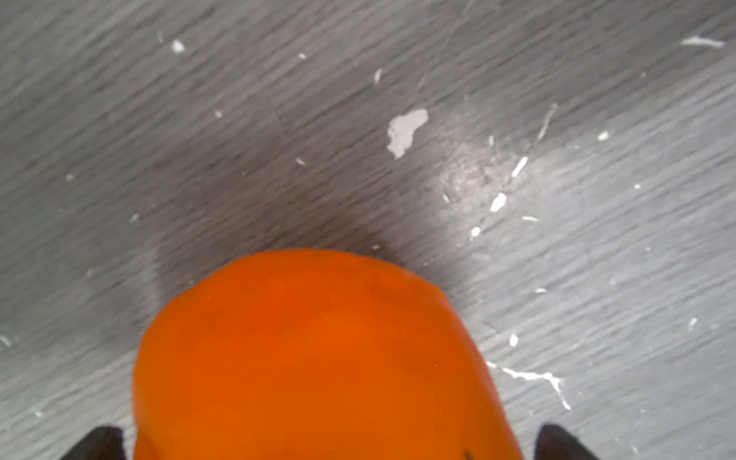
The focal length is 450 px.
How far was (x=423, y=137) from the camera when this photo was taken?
3.88 inches

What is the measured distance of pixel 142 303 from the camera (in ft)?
0.337

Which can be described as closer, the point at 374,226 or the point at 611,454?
the point at 374,226

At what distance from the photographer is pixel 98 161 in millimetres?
88

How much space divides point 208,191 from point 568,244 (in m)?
0.086

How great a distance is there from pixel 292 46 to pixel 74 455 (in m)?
0.082

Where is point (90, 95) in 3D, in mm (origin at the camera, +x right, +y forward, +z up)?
(-55, 82, 25)

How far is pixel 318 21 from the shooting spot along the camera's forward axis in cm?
8.5

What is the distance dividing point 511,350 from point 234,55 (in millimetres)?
98

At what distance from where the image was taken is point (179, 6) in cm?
7.9

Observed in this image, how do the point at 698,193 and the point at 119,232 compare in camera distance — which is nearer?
the point at 119,232

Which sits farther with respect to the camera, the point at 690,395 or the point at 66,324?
the point at 690,395

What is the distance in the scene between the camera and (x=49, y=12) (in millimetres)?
75

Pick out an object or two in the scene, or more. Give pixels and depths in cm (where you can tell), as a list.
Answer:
- table (9,90): 7.9 cm
- bare orange (324,343)

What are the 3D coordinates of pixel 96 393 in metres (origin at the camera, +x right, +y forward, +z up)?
(-0.069, 0.111, -0.039)

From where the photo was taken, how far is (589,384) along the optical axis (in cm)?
13.6

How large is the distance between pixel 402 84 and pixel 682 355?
108mm

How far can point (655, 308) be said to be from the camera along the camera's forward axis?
129mm
